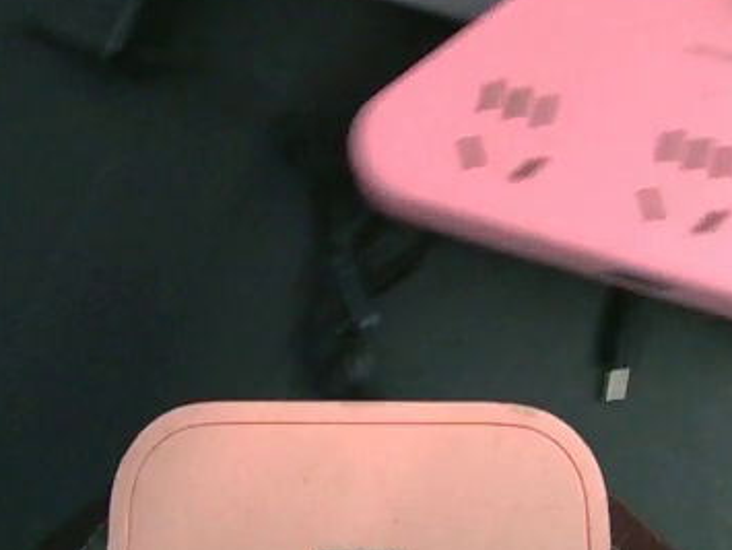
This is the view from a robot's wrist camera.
Question: Need the closer of the surface at x=343, y=27 and the surface at x=522, y=445 to the camera.
Answer: surface at x=522, y=445

Question: I'd like the distance from the camera to the surface at x=574, y=398. Give it in cm. Number only.
Answer: 23.7

Question: What is the distance between the camera and the surface at x=714, y=242 (cm)? Number only.
Answer: 18.0

Question: Quick check: how far is the surface at x=574, y=398 from the surface at x=1, y=89 (cm)? Number only.
Answer: 20.5

Question: If I drew a straight line from the surface at x=102, y=470 to the surface at x=93, y=295, how long would it be (cm)? Number only.
Answer: 5.3

Question: How far does the camera sit from the surface at x=93, y=295 (cm)? Number only.
Answer: 25.0

Question: What's the depth of the surface at x=102, y=470 in this frame (cm)? Number only.
Answer: 24.4

Question: How far off is the surface at x=1, y=89 from whoever took this picture (cm)? Number only.
Answer: 25.9

